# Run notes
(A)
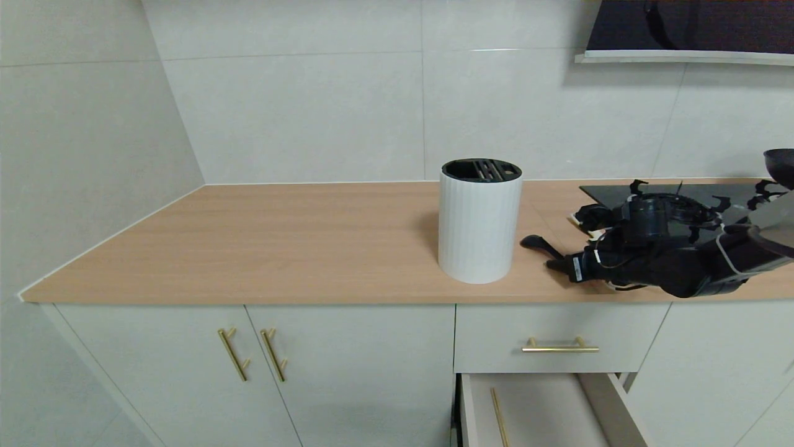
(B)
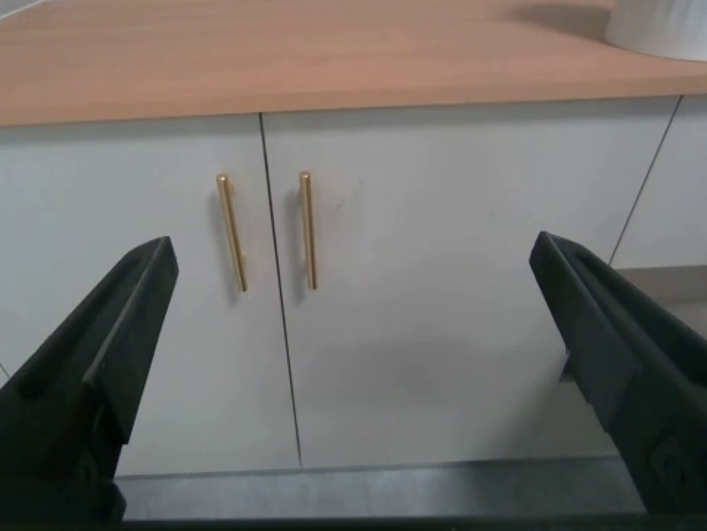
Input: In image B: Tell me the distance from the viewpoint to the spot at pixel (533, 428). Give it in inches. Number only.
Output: 32.0
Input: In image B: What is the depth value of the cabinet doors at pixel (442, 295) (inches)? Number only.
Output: 23.5
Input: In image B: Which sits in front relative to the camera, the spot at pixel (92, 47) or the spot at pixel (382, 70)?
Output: spot at pixel (382, 70)
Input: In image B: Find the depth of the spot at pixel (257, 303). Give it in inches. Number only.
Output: 22.9
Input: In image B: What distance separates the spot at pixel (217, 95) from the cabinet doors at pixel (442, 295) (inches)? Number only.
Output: 13.6
